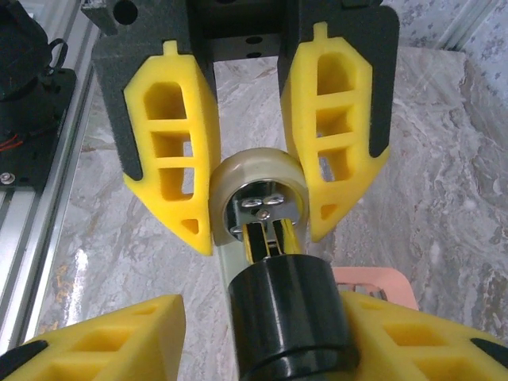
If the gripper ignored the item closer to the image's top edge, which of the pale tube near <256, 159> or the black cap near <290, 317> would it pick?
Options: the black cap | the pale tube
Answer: the black cap
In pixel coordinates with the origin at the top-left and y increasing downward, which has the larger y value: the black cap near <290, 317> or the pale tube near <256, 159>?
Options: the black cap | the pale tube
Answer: the black cap
